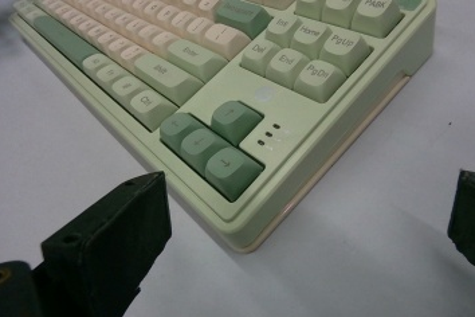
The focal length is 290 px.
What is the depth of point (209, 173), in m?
0.114
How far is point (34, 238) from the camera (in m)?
0.150
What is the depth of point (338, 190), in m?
0.130
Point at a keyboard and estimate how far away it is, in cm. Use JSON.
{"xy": [239, 87], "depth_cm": 14.5}
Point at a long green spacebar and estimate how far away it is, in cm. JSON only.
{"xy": [75, 49], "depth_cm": 20.4}
